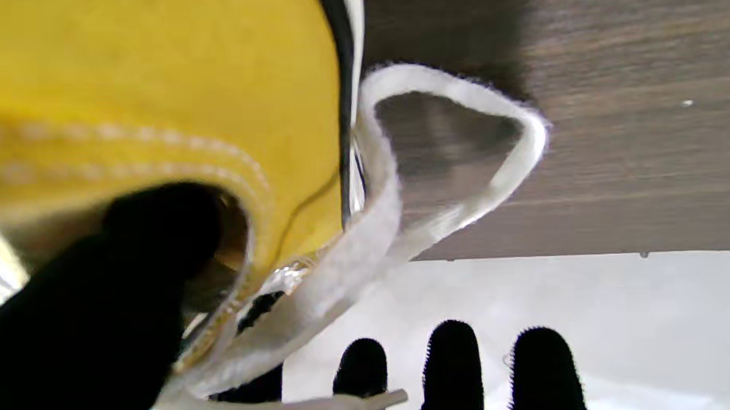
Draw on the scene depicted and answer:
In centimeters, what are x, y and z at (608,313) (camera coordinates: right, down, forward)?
(13.9, 6.3, 26.1)

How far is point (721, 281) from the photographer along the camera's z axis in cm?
25.4

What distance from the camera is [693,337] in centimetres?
24.9

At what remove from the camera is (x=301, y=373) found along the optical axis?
0.29 metres

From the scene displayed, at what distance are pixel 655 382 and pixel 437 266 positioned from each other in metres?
0.13

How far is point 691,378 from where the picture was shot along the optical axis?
24.3 centimetres

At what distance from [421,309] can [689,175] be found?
17.0 centimetres

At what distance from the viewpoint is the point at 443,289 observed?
0.29m

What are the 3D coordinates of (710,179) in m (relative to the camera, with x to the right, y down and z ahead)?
(0.117, -0.009, 0.157)

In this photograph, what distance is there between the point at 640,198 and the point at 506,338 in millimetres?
130

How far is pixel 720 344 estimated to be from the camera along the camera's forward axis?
0.24 meters

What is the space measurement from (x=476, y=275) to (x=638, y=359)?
9.5cm

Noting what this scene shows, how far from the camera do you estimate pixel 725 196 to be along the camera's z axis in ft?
0.56

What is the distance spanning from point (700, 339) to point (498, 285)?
0.10 metres

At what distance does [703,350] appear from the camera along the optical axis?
0.25m

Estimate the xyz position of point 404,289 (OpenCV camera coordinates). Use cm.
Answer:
(2.6, 5.6, 29.3)

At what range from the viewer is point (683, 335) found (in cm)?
25.0
